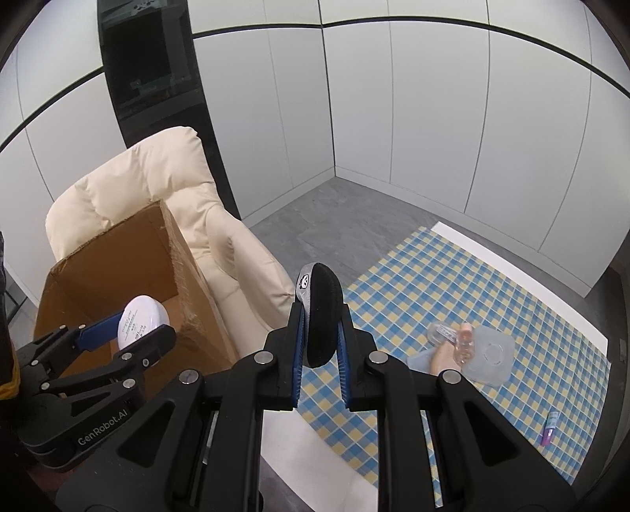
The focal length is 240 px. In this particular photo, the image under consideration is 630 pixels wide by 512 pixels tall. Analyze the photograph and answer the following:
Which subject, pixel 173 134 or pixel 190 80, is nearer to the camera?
pixel 173 134

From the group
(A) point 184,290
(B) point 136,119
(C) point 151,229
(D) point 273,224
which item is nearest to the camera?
(A) point 184,290

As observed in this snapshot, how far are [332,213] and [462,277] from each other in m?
0.994

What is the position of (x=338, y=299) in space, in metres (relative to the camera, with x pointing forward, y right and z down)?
(0.110, 0.010, 0.023)

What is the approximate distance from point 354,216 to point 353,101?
66.6 cm

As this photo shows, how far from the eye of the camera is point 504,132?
2.309 ft

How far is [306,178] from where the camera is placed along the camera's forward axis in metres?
1.457

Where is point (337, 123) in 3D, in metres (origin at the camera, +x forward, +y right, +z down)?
(1.350, 0.132, -0.765)

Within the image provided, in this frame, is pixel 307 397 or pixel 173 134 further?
pixel 173 134

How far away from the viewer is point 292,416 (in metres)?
0.256

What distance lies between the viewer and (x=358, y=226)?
1225mm

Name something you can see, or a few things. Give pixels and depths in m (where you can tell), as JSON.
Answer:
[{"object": "small purple tube", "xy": [549, 429]}, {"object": "round black powder puff", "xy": [321, 315], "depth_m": 0.105}]

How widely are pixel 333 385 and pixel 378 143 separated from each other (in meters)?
1.270

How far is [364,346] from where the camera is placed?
86mm

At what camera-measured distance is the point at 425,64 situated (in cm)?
76.3

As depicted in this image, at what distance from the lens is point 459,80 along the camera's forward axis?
70.7 centimetres

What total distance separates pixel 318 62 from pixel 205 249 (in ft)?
3.951

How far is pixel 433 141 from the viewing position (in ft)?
3.270
